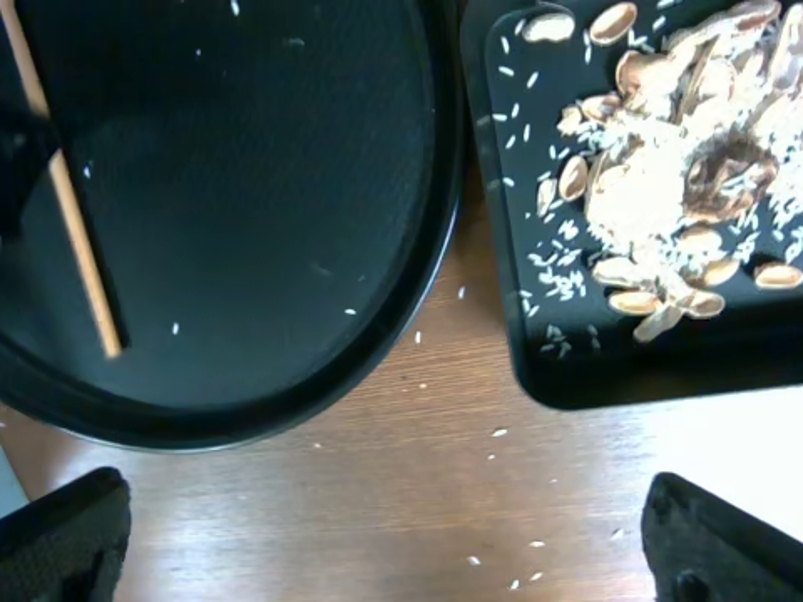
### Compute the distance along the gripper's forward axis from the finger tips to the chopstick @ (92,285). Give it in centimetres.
21.7 centimetres

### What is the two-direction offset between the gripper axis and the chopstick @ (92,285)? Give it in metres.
left by 0.171 metres; down by 0.052 metres

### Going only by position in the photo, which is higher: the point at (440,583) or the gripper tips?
the gripper tips

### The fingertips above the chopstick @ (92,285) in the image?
no

